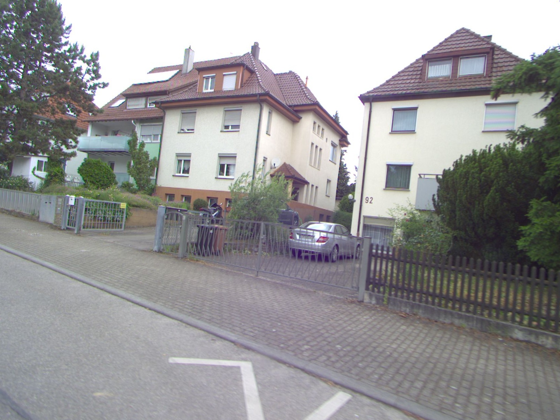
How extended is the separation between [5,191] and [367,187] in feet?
54.7

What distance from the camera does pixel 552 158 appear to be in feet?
25.8

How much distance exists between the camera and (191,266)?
8.55 m

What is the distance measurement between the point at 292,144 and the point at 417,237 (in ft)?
50.4

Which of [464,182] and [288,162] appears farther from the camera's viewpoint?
[288,162]

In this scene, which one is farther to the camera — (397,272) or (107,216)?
(107,216)

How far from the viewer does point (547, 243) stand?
6580 millimetres

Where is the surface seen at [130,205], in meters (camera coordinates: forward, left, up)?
(15.89, 6.75, 0.17)

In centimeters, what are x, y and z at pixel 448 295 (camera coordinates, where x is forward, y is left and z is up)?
(592, -296, -144)

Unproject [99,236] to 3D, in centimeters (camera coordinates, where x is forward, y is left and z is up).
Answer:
(1235, 633, -90)

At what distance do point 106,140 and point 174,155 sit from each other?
810 centimetres

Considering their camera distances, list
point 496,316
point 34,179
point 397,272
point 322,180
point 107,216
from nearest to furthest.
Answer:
point 496,316 < point 397,272 < point 107,216 < point 34,179 < point 322,180

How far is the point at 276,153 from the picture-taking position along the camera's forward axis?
22.6m

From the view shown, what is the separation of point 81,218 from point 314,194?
1580 centimetres

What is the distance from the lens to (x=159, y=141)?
27.0 m

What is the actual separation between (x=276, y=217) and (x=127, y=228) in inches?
273

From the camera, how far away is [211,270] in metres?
8.34

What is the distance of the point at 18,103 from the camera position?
18292 millimetres

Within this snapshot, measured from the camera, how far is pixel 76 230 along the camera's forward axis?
40.5 ft

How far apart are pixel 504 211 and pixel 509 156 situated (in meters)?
1.99

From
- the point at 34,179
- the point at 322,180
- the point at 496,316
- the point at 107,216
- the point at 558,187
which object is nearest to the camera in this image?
the point at 496,316

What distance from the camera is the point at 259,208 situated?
12.2m

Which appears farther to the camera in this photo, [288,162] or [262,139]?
[288,162]
